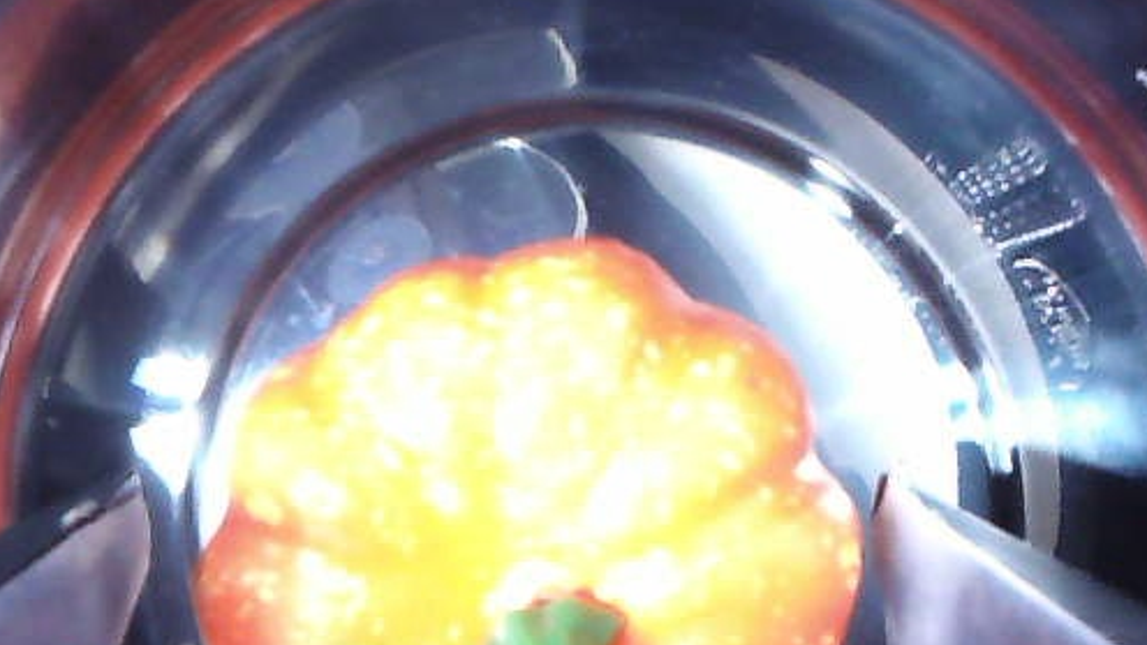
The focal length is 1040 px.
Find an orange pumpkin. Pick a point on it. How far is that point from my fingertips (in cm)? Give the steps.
Where the fingertips would meet: at (512, 500), depth ≈ 13.4 cm
Orange pumpkin: at (516, 396), depth ≈ 10.7 cm
Forward = object depth − fingertip depth = 10.7 − 13.4 = -2.7 cm
Right of the fingertips ≈ 0.0 cm
Down from the fingertips ≈ -1.6 cm
Total distance = √(forward² + right² + down²) = √((-2.7)² + 0.0² + (-1.6)²) = 3.1 cm
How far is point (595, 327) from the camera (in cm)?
10.8
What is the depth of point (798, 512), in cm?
10.7
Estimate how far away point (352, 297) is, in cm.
16.5
